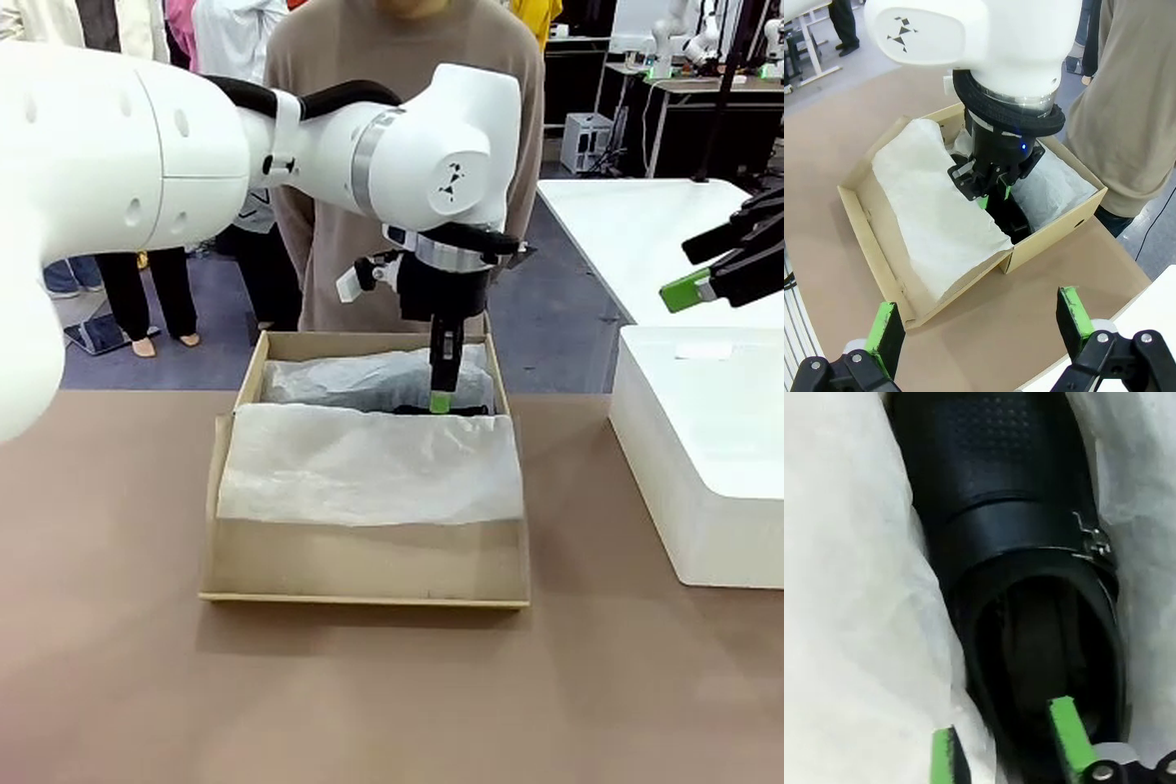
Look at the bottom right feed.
how far away is the shoe at pixel (1000, 486) from the camera in this shot
[centimetres] Just the number.
16.4
In this picture, how far from the camera is the point at (1079, 533)? [centimetres] Just the number.
16.5
Roughly how far is the point at (966, 444) from the shoe at pixel (1000, 486) in the actual scene? [centimetres] Just the number.
2.0
Is the point at (862, 423) out past 27 centimeters from the camera? True or false?
false
